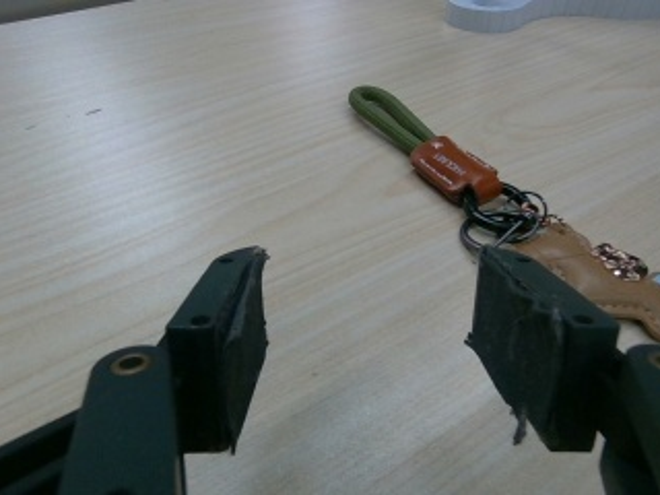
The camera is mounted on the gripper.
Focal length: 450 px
Work out how far the tan leather charm at pixel [605, 281] is from the orange tag at pixel [454, 168]. Report lengths in millimetres. Digits only. 71
Do you think the orange tag at pixel [454, 168] or the point at [345, 357] is closer to the camera? point at [345, 357]
How far is the point at [345, 357] from the point at [473, 456], in millimetres? Digits only. 44
Quick one: the point at [133, 260] nearer the lens than the point at [366, 122]? yes
If you measured from the camera, would the tan leather charm at pixel [605, 281] or the point at [326, 110] be closer? tan leather charm at pixel [605, 281]
Determine whether the point at [430, 328] is located at a distance greater than 200 millimeters from the camera. no
Depth of the point at [473, 456] from the viewer, in millimetres? Digits only. 116
How far apart, point to point, are the point at [133, 260] and the point at [430, 328], in millimetres? Digits only. 110
